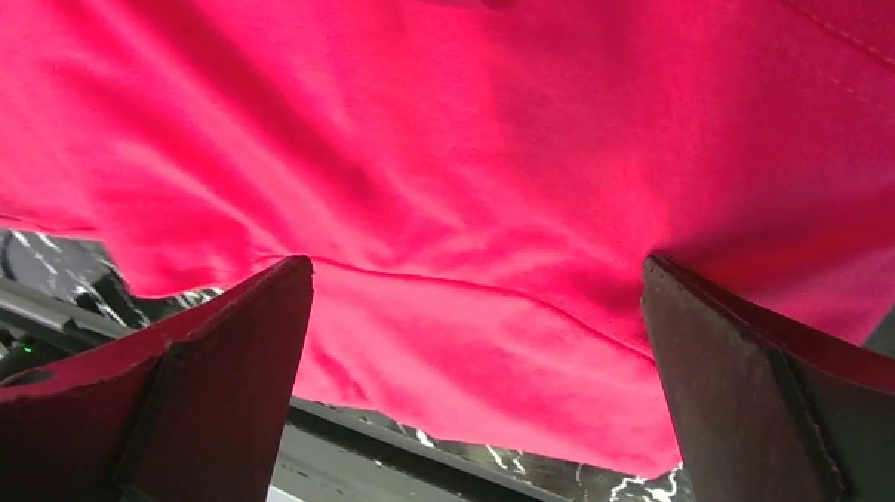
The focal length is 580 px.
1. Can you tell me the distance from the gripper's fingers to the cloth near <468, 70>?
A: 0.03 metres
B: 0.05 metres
B
